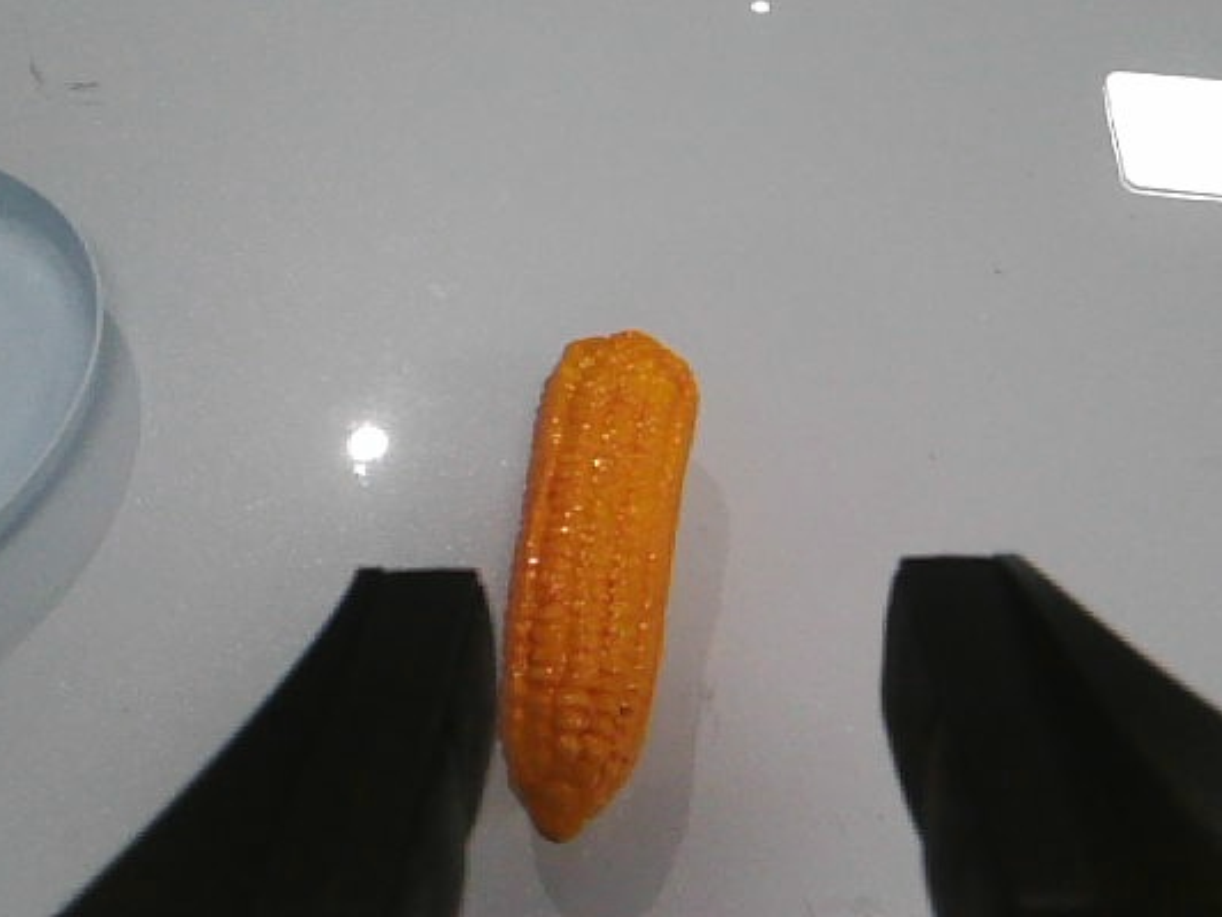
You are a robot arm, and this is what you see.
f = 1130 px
Along the viewing direction, how far away is the corn? 307 millimeters
Guess the length of the corn. 133 millimeters
Give your best guess for how wide the corn is. 40 millimeters
